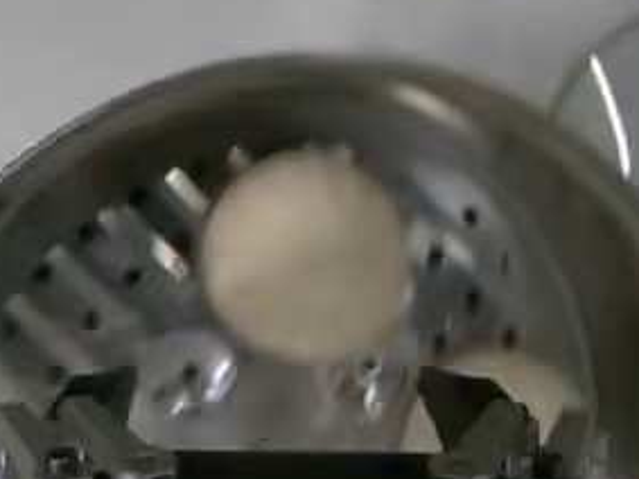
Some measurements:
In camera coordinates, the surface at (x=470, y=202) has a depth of 30.8 cm.
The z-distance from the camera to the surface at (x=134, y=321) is 27.8 cm.
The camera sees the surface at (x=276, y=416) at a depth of 29.7 cm.
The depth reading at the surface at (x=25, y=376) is 27.1 cm.
